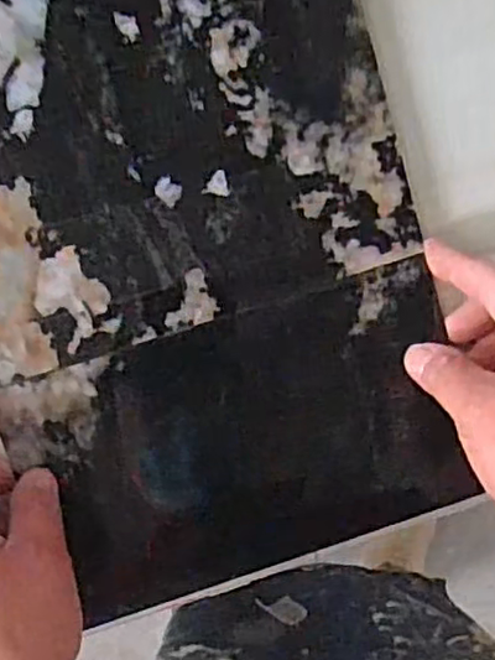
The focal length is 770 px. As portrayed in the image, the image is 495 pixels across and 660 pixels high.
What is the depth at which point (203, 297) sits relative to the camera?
1.272ft

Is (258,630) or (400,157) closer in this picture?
(400,157)

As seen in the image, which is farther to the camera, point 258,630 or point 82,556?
point 258,630

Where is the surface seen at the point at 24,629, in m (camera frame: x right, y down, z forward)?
(-0.091, 0.122, 0.302)

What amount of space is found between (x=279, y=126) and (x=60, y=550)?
0.226 metres

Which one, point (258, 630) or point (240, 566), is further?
point (258, 630)

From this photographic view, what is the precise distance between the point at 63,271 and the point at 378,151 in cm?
16.5

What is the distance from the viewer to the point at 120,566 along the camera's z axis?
38.3 cm

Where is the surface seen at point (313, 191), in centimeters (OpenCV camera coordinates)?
(3.2, -6.6, 39.4)

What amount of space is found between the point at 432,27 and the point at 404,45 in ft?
0.058

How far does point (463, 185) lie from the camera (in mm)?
412

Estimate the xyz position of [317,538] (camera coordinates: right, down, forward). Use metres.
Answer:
(0.036, 0.107, 0.389)

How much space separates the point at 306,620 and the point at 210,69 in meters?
0.674

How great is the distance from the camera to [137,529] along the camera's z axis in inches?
15.14

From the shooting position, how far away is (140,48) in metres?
0.385

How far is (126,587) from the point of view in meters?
0.382

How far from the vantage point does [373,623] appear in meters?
0.828

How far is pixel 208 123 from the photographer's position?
38.8 centimetres

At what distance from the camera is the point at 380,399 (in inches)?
15.69

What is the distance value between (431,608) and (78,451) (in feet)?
1.931

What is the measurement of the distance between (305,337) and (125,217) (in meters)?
0.105
